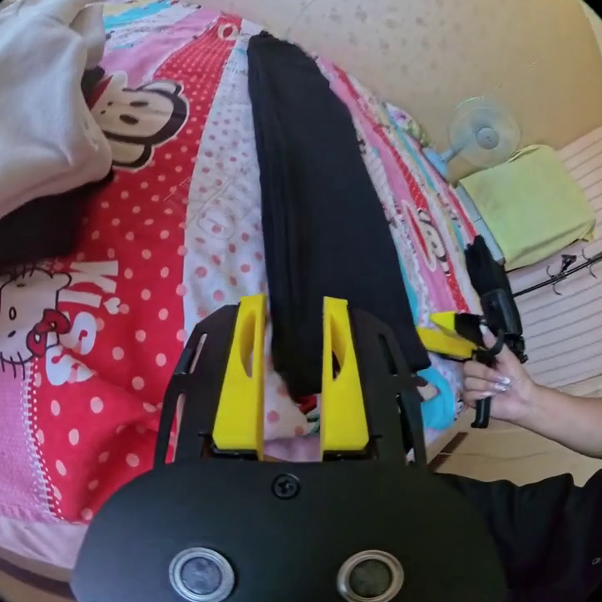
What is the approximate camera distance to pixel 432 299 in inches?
15.37

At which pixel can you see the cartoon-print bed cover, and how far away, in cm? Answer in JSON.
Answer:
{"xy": [144, 297], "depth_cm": 15.6}

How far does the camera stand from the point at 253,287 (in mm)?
208

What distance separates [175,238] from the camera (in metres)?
0.185

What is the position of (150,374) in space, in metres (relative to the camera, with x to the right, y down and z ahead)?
(-0.105, 0.051, 0.140)

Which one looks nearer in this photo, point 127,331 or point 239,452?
point 239,452

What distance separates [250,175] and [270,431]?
267 mm

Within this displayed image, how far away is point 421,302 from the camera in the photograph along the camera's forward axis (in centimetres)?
35.5

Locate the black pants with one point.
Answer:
[309,213]

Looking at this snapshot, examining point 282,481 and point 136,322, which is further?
point 136,322

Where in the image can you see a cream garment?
(2,146)

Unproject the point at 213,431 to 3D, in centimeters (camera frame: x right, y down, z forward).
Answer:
(-2.7, 4.0, 6.3)

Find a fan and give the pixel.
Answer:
(484, 134)

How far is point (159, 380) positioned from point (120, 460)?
6.3 centimetres

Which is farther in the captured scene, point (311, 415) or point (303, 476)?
point (311, 415)

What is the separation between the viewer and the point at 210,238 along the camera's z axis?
202mm

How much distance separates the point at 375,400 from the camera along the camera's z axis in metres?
0.073

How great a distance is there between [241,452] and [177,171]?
0.861 feet

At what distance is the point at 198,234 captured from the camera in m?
0.197

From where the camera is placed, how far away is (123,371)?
0.421 feet

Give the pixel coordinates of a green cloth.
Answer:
[530, 204]

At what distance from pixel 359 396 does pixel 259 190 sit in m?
0.247
